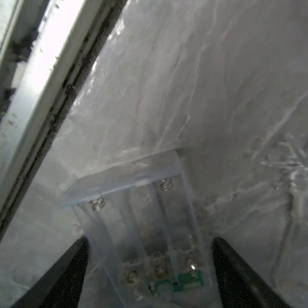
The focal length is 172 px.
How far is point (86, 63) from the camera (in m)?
0.072
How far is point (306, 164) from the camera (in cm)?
8.2
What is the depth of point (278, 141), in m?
0.079
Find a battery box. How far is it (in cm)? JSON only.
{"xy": [131, 202], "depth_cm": 8.6}
